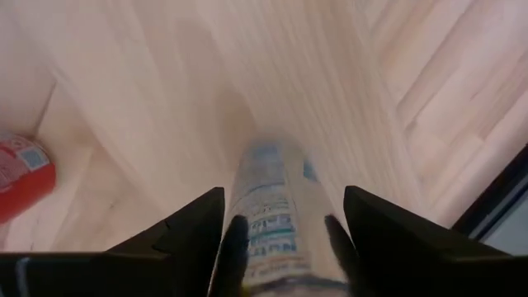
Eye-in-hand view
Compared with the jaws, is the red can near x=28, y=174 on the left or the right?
left

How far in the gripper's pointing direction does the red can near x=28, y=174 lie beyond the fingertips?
3.2 inches

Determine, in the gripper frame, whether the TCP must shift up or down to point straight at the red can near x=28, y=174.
down

